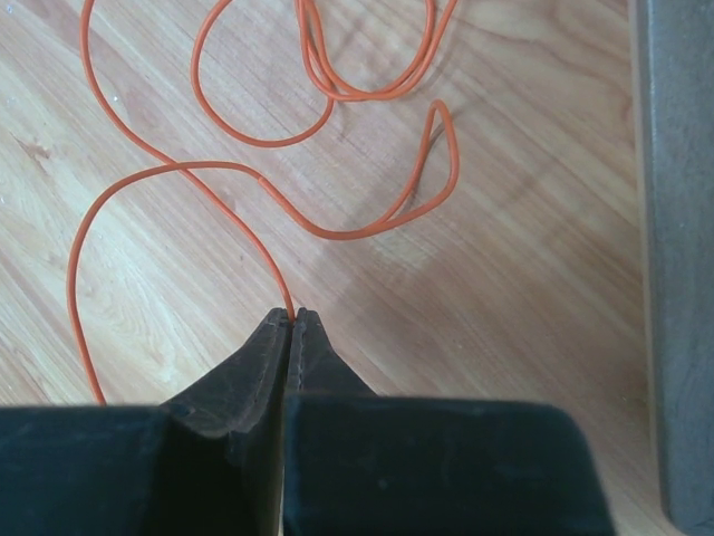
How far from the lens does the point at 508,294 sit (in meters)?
0.142

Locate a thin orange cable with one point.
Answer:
(336, 236)

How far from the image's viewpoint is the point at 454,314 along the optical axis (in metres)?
0.150

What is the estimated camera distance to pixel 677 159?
9.5 centimetres

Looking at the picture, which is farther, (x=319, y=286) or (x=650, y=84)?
(x=319, y=286)

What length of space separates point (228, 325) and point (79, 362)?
113 millimetres

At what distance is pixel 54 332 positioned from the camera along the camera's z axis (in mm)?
243

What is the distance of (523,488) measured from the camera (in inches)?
1.24

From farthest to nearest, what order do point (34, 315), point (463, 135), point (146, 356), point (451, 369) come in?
1. point (34, 315)
2. point (146, 356)
3. point (451, 369)
4. point (463, 135)

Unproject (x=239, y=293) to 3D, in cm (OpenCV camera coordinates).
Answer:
(-4.6, 1.0, 18.2)

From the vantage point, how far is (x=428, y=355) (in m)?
0.157

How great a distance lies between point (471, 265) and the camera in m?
0.143

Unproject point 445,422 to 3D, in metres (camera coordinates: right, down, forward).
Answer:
(0.006, 0.011, 0.034)

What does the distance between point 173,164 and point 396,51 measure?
3.69 inches

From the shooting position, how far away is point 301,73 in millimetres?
146

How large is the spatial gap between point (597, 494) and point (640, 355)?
11.6 centimetres

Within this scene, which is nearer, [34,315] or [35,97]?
[35,97]

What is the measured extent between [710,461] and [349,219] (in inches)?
4.16
